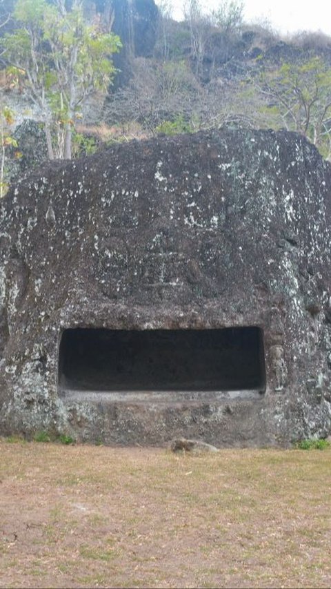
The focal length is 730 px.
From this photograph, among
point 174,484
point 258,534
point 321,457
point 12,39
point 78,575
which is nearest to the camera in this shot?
point 78,575

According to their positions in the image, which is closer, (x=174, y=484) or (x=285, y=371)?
(x=174, y=484)

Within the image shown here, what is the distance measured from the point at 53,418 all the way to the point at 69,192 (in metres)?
2.71

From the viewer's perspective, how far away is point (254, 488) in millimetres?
6043

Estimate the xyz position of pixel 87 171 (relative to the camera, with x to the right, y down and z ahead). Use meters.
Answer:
(-0.95, -1.49, 8.82)

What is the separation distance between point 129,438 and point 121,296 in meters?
1.59

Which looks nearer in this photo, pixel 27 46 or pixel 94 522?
pixel 94 522

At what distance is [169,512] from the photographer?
5301mm

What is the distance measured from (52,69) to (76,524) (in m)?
19.0

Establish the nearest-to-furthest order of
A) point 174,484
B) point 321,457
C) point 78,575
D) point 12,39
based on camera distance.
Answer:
point 78,575, point 174,484, point 321,457, point 12,39

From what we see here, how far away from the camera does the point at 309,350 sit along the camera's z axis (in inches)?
325

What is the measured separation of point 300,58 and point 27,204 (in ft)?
72.9

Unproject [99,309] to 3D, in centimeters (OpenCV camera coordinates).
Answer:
(-74, 17, 818)

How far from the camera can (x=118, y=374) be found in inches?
403

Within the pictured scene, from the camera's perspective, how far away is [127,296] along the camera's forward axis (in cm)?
827

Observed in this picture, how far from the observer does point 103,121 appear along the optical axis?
27.6 metres

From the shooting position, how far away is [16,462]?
6934 mm

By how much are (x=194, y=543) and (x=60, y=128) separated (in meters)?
17.8

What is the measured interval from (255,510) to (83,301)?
11.8 ft

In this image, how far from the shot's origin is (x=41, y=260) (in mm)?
8719

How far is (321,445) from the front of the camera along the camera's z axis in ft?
25.8

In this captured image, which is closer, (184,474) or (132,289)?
(184,474)

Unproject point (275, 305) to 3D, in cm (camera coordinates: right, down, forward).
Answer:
(124, 12, 820)
